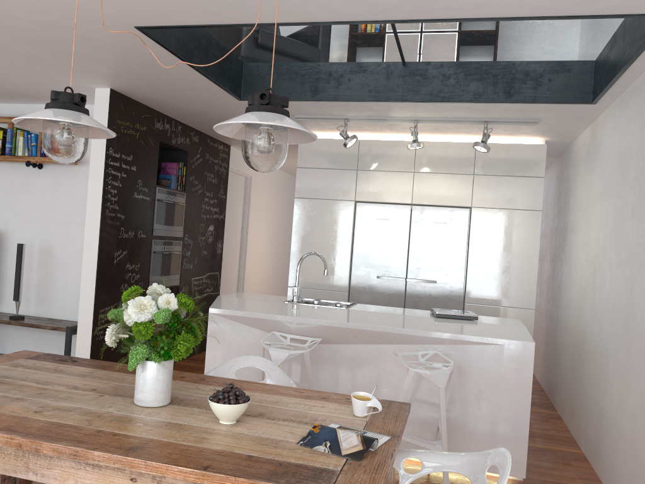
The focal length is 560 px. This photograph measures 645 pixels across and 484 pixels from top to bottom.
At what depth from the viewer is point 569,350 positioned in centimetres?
477

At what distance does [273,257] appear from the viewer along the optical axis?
8869 mm

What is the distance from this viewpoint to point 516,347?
11.1ft

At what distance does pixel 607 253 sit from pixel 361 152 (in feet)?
8.40

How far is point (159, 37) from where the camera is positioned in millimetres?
3331

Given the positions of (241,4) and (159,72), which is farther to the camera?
(159,72)

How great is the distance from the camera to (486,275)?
5.27 metres

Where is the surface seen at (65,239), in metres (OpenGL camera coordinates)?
(-2.41, 0.02, -5.24)

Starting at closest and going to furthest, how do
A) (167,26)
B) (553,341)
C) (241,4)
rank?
(241,4) < (167,26) < (553,341)

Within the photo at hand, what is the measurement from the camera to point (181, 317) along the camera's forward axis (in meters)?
2.03

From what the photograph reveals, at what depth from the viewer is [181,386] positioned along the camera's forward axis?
2.32 metres

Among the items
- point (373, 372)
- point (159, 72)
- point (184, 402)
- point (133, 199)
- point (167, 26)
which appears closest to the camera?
point (184, 402)

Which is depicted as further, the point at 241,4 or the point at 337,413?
the point at 241,4

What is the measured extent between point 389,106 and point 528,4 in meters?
2.02

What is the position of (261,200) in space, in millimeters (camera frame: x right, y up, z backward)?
(-894, 601, -8132)

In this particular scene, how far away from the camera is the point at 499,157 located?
5266 millimetres

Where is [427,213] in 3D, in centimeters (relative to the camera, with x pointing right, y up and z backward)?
(102, 27, -543)

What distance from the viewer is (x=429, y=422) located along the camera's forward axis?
3.53 m

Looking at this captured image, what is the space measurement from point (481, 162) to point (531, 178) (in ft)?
1.57

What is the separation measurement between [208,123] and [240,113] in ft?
2.40

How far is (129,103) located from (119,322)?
330cm

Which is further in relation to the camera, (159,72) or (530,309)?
(530,309)

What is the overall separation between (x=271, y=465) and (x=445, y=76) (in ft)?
11.1
